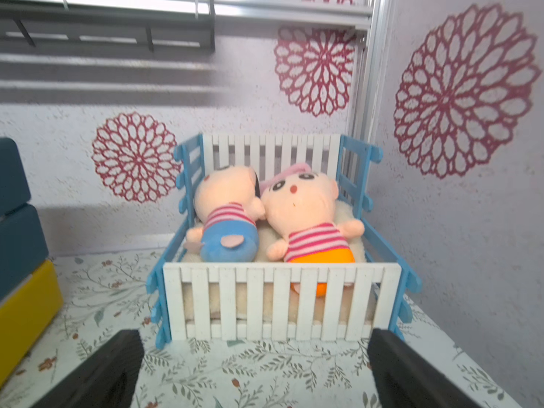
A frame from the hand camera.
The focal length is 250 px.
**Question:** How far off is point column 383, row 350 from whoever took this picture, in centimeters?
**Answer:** The depth is 9.5cm.

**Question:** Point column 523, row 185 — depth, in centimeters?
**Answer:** The camera is 27.4cm from point column 523, row 185.

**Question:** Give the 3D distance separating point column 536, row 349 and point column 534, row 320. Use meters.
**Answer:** Roughly 0.027m.

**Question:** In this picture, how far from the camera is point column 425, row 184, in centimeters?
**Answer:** Depth: 38.9cm.

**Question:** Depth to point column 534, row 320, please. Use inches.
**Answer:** I'd estimate 10.4in.

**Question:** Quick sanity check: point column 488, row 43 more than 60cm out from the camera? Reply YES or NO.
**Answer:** NO.

